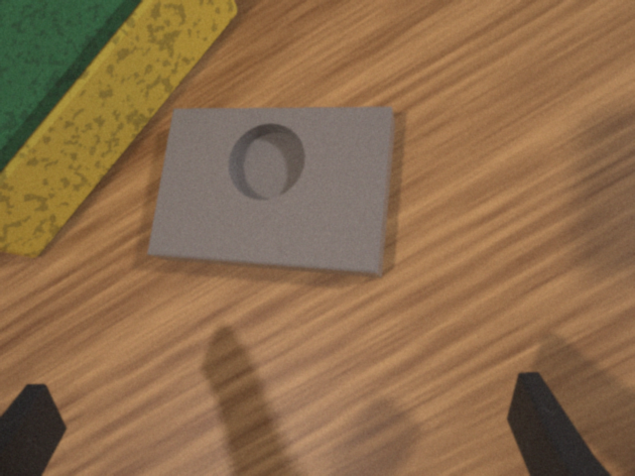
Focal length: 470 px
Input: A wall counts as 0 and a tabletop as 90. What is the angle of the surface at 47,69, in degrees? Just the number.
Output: 90
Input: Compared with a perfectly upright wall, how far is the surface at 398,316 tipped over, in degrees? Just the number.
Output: 90
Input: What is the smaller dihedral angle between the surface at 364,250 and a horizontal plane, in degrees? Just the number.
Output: 0
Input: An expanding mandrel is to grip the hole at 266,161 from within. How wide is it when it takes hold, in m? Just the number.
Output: 0.023
